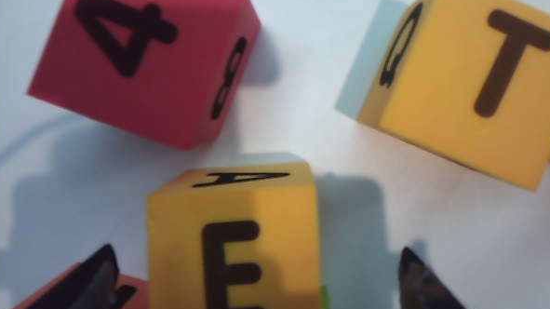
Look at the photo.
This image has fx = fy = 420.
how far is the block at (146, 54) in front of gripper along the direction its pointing 0.050 m
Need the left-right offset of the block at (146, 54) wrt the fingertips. Left: 0.035 m
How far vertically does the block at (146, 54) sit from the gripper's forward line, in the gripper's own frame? Up: 0.029 m
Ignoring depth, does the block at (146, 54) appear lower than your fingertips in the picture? No
